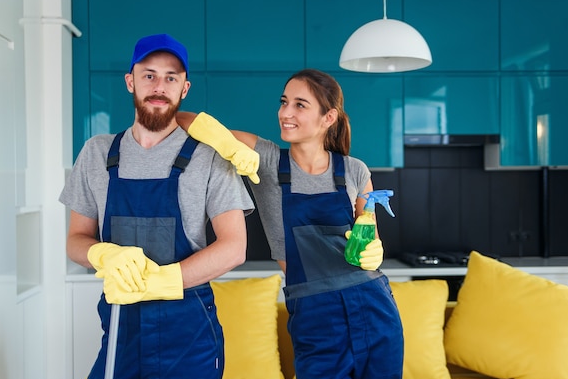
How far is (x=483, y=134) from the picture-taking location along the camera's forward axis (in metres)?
4.14

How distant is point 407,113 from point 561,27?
3.25ft

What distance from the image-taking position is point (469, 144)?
13.8 feet

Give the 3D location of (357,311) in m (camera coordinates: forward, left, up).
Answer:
(2.22, -0.22, -0.37)

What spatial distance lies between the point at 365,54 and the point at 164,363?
153 cm

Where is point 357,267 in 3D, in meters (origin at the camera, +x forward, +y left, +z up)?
(2.28, -0.23, -0.24)

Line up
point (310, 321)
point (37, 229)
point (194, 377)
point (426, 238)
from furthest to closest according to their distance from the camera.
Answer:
1. point (426, 238)
2. point (37, 229)
3. point (310, 321)
4. point (194, 377)

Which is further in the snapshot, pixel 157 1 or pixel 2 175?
pixel 157 1

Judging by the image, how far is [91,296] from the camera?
3.72m

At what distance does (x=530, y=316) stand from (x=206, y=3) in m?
2.33

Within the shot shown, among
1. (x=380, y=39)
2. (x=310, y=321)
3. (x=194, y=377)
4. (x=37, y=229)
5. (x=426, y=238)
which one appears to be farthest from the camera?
(x=426, y=238)

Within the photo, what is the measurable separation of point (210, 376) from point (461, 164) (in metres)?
2.97

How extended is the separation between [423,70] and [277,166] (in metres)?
2.04

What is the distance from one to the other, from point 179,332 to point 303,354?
19.5 inches

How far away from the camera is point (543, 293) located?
119 inches

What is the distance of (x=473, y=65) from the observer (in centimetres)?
411

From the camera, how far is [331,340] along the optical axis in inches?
85.9

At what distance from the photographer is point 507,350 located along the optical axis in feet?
9.74

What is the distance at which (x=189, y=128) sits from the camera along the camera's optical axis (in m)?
2.02

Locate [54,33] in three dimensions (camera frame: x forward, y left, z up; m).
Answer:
(3.73, 1.16, 0.79)

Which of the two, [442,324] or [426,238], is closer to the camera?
[442,324]

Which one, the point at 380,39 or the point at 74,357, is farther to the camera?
the point at 74,357

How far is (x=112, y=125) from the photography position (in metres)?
3.99
